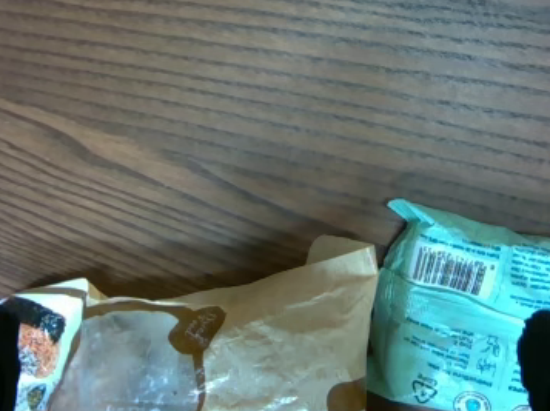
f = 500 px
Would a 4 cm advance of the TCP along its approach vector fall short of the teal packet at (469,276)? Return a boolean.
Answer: True
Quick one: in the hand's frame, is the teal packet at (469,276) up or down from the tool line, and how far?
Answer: Down 4.4 cm
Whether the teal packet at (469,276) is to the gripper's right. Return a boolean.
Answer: True
